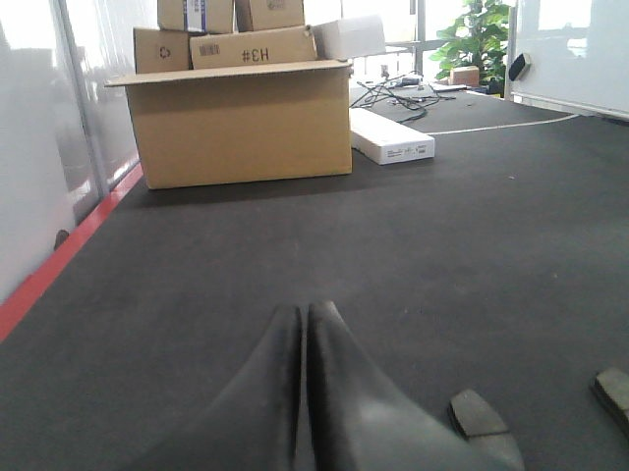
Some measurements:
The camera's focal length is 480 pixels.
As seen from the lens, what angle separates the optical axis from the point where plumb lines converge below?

67 deg

